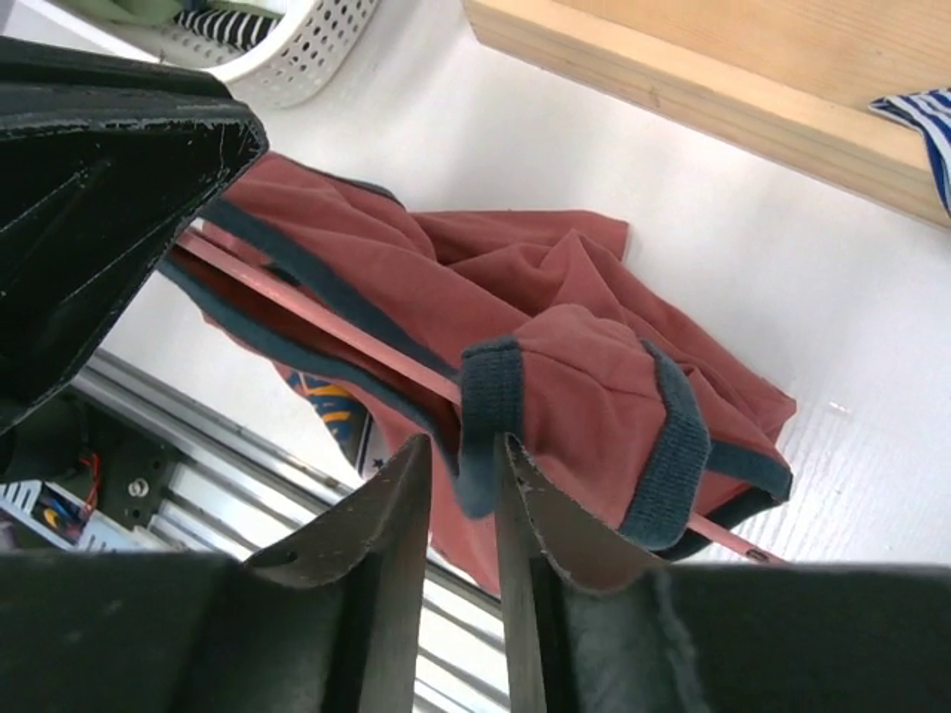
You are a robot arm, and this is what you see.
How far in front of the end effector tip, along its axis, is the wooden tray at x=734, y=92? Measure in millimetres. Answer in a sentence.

The forward distance from the fingertips along the tool axis to the wooden tray at x=734, y=92 is 220mm.

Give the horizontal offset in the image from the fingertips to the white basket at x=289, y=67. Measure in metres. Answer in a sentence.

The left/right gap between the gripper fingers and the white basket at x=289, y=67 measures 0.114m left.

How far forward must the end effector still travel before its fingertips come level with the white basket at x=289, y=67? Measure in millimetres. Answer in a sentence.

Counting only the direction the gripper points, the white basket at x=289, y=67 is ahead of the jaw tips by 300mm.

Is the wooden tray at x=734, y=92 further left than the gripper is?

no

